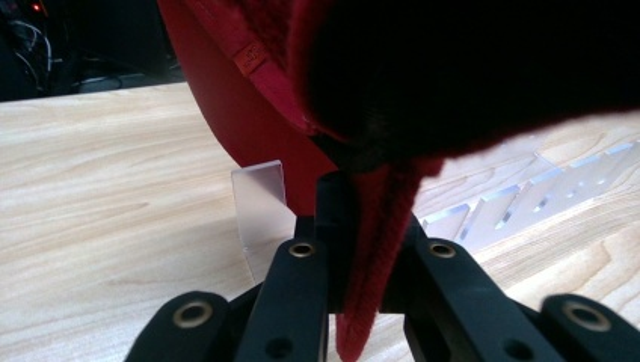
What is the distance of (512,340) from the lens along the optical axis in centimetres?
5.1

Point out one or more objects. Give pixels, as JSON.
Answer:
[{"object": "clear plastic rack", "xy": [521, 204]}]

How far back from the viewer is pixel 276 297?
5.9cm
